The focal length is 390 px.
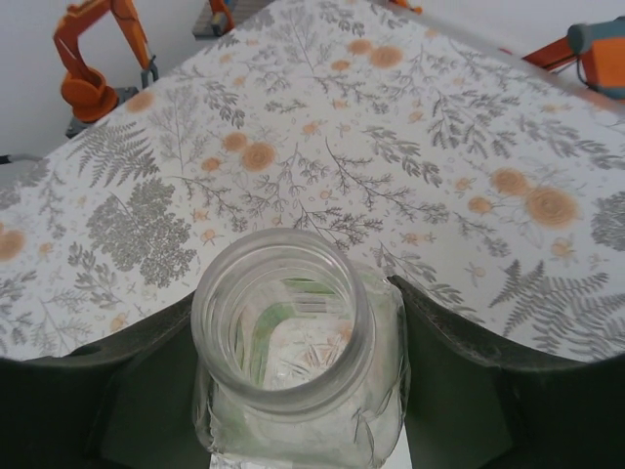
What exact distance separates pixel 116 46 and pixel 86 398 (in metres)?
0.62

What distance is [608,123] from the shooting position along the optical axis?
0.36 meters

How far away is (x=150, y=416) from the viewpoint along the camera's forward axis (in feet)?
0.25

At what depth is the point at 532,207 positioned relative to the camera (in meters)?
0.34

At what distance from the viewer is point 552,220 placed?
0.33 metres

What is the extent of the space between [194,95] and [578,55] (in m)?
0.45

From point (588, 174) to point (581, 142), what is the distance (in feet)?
0.12

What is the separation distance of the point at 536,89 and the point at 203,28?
1.617 feet

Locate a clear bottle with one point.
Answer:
[283,322]

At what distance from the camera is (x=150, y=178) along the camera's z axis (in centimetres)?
44.8

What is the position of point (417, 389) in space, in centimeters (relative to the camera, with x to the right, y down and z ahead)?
(2.9, 4.4, 10.7)

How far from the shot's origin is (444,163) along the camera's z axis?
14.94 inches

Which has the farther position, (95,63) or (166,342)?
(95,63)

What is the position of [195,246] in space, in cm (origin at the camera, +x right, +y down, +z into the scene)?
(-12.0, 1.4, 38.8)

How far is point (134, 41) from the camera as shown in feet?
1.81

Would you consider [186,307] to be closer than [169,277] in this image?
Yes

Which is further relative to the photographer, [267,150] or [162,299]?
[267,150]

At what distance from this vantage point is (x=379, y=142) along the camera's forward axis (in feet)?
1.34
